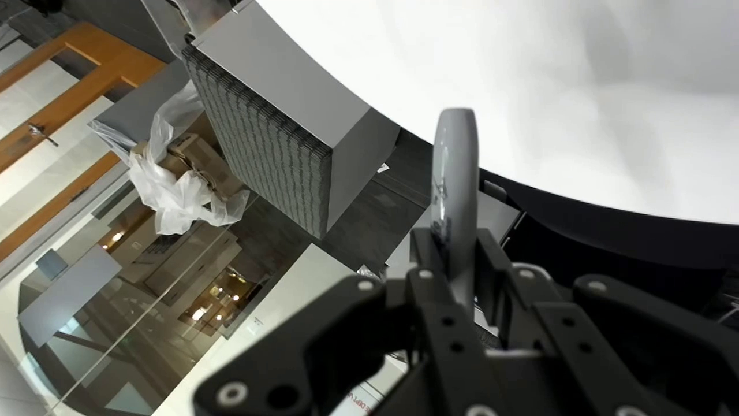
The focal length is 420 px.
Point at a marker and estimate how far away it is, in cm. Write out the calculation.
Location: (455, 197)
Edge pixels: (430, 211), (477, 213)
Span in pixels = √((477 - 430)² + (213 - 211)²) = 47 px
True span ≈ 1.9 cm
Depth = focal length · true span / span in pixels = 420 · 1.9 / 47 = 17.0 cm
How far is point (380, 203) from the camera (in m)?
2.724
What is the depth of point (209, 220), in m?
2.159
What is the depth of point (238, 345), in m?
3.976
